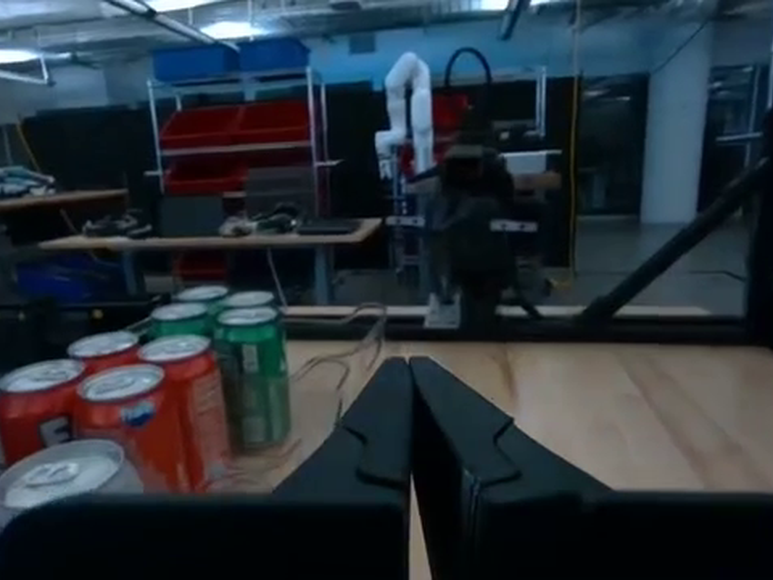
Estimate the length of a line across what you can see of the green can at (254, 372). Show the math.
Actual size ~ 12.9 cm
Opposite edges: (244, 309), (267, 445)
Size in the image = sqrt((267 - 244)**2 + (445 - 309)**2) = 138 px
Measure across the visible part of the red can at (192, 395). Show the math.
Actual size ~ 12.3 cm
Opposite edges: (169, 336), (224, 474)
Size in the image = sqrt((224 - 169)**2 + (474 - 336)**2) = 149 px
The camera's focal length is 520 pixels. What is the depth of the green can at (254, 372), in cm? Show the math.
Depth = focal length * actual size / size in the image = 520 * 12.9 / 138 = 48.6 cm
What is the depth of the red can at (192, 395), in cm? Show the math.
Depth = focal length * actual size / size in the image = 520 * 12.3 / 149 = 42.9 cm
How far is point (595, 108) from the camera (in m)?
4.333
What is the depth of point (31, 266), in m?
3.214
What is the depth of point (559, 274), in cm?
388.8
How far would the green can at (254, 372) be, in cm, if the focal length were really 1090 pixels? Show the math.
Depth = focal length * actual size / size in the image = 1090 * 12.9 / 138 = 101.9 cm
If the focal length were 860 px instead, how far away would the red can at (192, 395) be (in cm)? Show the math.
Depth = focal length * actual size / size in the image = 860 * 12.3 / 149 = 71.0 cm
